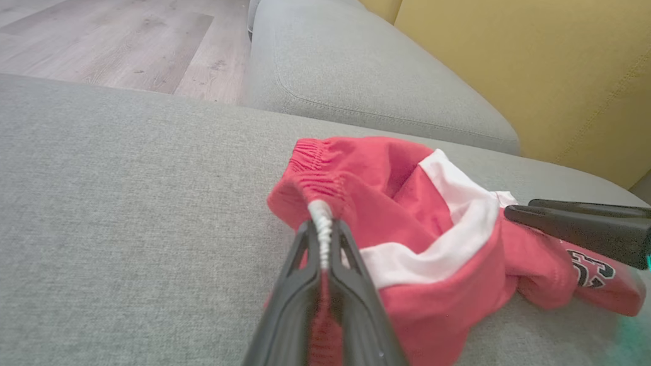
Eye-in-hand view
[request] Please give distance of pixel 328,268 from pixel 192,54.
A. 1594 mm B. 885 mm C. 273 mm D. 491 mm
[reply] A. 1594 mm
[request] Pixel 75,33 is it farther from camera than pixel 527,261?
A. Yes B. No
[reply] A. Yes
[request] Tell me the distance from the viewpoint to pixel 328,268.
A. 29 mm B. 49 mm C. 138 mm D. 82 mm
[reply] D. 82 mm
